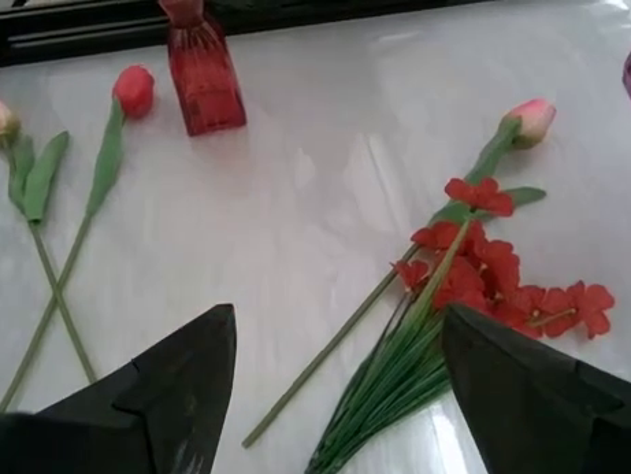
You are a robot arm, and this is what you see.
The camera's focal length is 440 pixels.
If this photo were rotated a quarter turn clockwise, which part would the red vase end up in, top or bottom?
A: bottom
B: top
B
If this photo were placed immediately to the left of another photo, would the red vase be closer to the join than to this photo's outer edge?
A: yes
B: no
B
